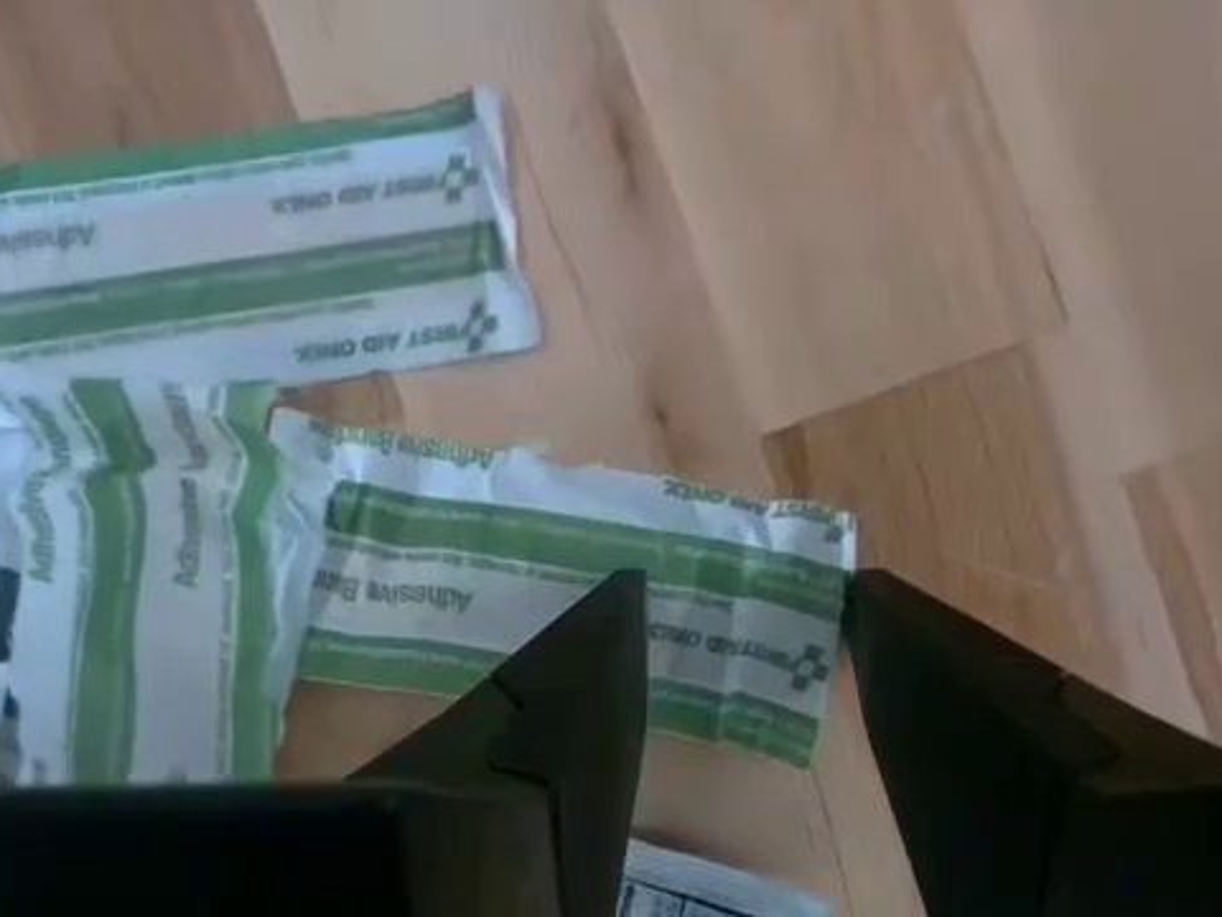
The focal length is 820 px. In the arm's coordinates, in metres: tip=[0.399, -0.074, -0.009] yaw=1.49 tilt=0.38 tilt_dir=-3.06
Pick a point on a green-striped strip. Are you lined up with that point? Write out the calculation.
Green-striped strip: at (403, 520)
Where the gripper would land: (762, 595)
Gap right in the image ≈ -0.048 m
Gap up in the image ≈ 0.010 m
Image right, in the arm's axes = (cos(yaw), sin(yaw)) = (cos(1.49), sin(1.49)) = (0.081, 0.997)
Image up, in the arm's axes = (-sin(yaw), cos(yaw)) = (-0.997, 0.081)
Move = gap right × image right + gap up × image up = -0.048 × (0.081, 0.997) + 0.010 × (-0.997, 0.081) = (-0.014, -0.047) m
New position = tip + move = (0.399, -0.074) + (-0.014, -0.047) = (0.385, -0.121) m
Distance to move = √((-0.014)² + (-0.047)²) = 0.049 m
Lined up (within 0.02 m)? 0.049 ≥ 0.02, so no
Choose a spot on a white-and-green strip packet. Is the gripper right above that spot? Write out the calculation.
White-and-green strip packet: at (286, 255)
Where the gripper would land: (762, 595)
Gap right in the image ≈ -0.063 m
Gap up in the image ≈ 0.045 m
Image right, in the arm's axes = (cos(yaw), sin(yaw)) = (cos(1.49), sin(1.49)) = (0.081, 0.997)
Image up, in the arm's axes = (-sin(yaw), cos(yaw)) = (-0.997, 0.081)
Move = gap right × image right + gap up × image up = -0.063 × (0.081, 0.997) + 0.045 × (-0.997, 0.081) = (-0.050, -0.059) m
New position = tip + move = (0.399, -0.074) + (-0.050, -0.059) = (0.349, -0.133) m
Distance to move = √((-0.050)² + (-0.059)²) = 0.077 m
Lined up (within 0.02 m)? 0.077 ≥ 0.02, so no
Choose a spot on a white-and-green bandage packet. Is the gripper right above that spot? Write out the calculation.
White-and-green bandage packet: at (166, 510)
Where the gripper would land: (762, 595)
Gap right in the image ≈ -0.078 m
Gap up in the image ≈ 0.012 m
Image right, in the arm's axes = (cos(yaw), sin(yaw)) = (cos(1.49), sin(1.49)) = (0.081, 0.997)
Image up, in the arm's axes = (-sin(yaw), cos(yaw)) = (-0.997, 0.081)
Move = gap right × image right + gap up × image up = -0.078 × (0.081, 0.997) + 0.012 × (-0.997, 0.081) = (-0.018, -0.077) m
New position = tip + move = (0.399, -0.074) + (-0.018, -0.077) = (0.381, -0.151) m
Distance to move = √((-0.018)² + (-0.077)²) = 0.079 m
Lined up (within 0.02 m)? 0.079 ≥ 0.02, so no
